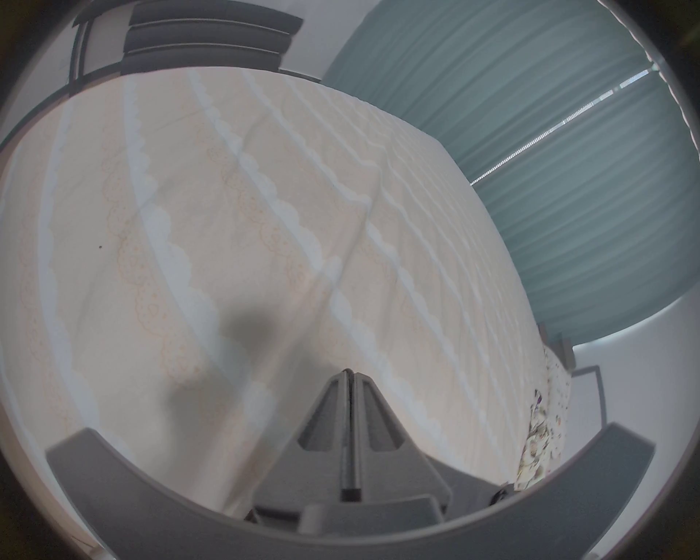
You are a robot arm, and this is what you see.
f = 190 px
whether the point at (382,290) is farther from the viewer than the point at (283,428)
Return a boolean.
true
From the camera, how far is the point at (233,253), in meters?
Somewhere near 0.10 metres.
Could you tell me how far apart the point at (373,262) and the point at (507,285) really are, in meters?
About 0.62 metres.
Depth order question: does the point at (507,285) come after the point at (351,295) going away from the camera? Return a boolean.
true
Determine the distance from the point at (351,295) to the point at (223,279). (Unit: meters)
Around 0.08 metres.
What distance separates the point at (233,253) from the point at (283,428), in meters?
0.10 metres
The point at (223,279) — depth, in meters?
About 0.09 metres.
